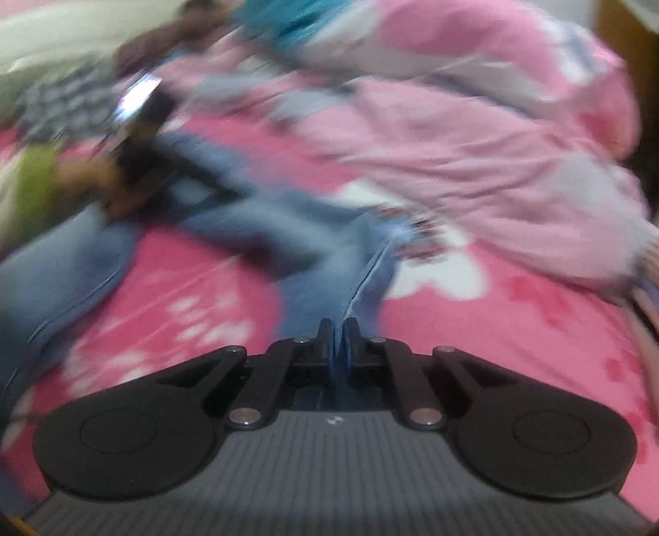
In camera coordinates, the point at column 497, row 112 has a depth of 0.426 m.
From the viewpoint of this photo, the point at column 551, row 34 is 0.367 m away.
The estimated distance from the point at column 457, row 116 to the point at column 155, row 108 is 0.452 m.
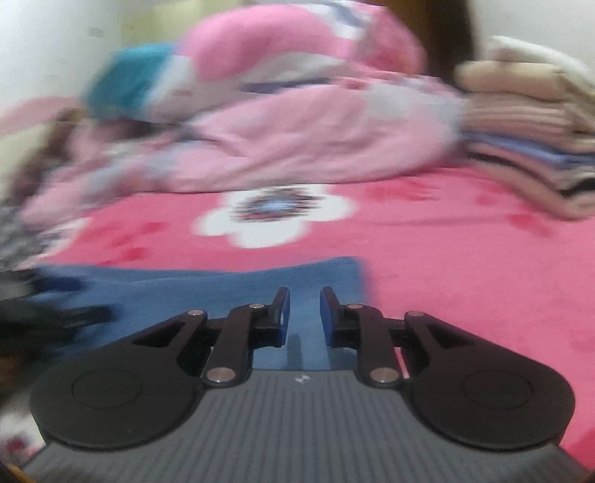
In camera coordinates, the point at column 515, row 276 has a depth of 0.204 m.
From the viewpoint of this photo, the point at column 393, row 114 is 0.497 m away.
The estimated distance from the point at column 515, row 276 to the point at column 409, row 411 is 0.243 m.
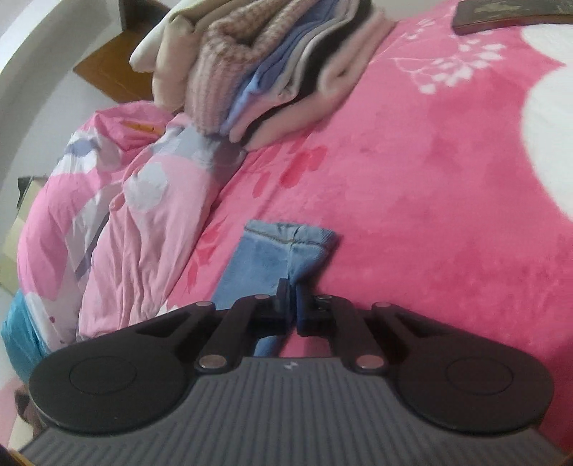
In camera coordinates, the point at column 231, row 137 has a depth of 0.462 m.
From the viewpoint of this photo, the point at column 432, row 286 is 0.092 m away.
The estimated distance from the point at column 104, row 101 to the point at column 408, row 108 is 2.646 m.
